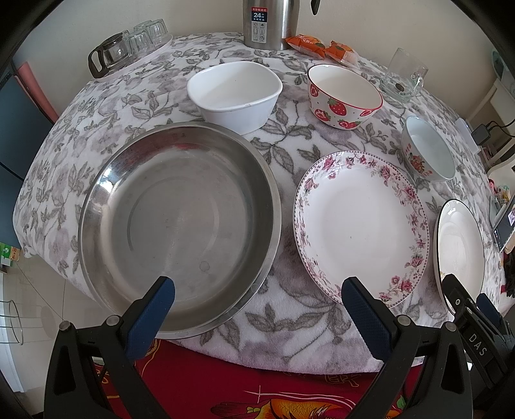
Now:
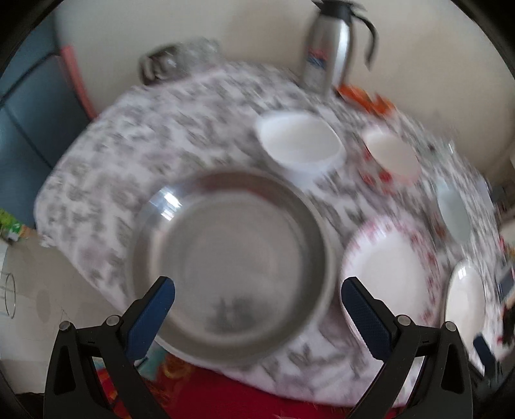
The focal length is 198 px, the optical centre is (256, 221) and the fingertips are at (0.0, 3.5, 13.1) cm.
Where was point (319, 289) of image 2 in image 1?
[270, 236]
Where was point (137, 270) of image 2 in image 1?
[89, 247]
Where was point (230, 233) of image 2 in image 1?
[170, 192]
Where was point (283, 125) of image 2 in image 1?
[217, 75]
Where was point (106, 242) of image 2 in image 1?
[68, 231]
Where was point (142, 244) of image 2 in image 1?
[92, 222]
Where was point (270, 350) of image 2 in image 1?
[224, 313]
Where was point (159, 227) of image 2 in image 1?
[105, 202]
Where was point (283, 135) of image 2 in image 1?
[217, 86]
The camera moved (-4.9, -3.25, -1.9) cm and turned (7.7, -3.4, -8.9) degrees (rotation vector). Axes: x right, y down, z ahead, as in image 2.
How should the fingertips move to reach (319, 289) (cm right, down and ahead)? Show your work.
Same point in image 1: (270, 236)
Lens distortion: too large to triangulate
Estimated depth ≈ 18.7 cm
Right of the camera ≈ 6.5 cm
Down from the camera ≈ 6.9 cm
From the fingertips = (right, down, depth) - fingertips = (6.5, 6.9, 18.7) - (0.0, 3.5, 13.1) = (6.5, 3.4, 5.6) cm
If I closed now, would that point be between the fingertips? no
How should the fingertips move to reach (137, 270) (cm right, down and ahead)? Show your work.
Same point in image 1: (89, 247)
Lens distortion: too large to triangulate
Estimated depth ≈ 19.7 cm
Right of the camera ≈ -13.9 cm
Down from the camera ≈ 5.7 cm
From the fingertips = (right, down, depth) - fingertips = (-13.9, 5.7, 19.7) - (0.0, 3.5, 13.1) = (-13.9, 2.2, 6.6) cm
If I closed now, would that point be between the fingertips? no
